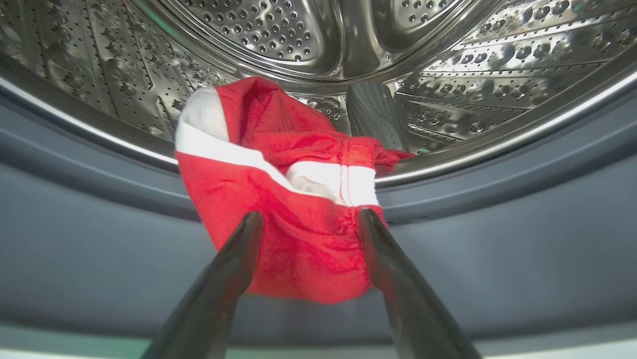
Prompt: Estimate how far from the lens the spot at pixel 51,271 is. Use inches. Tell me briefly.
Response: Depth: 3.5in.

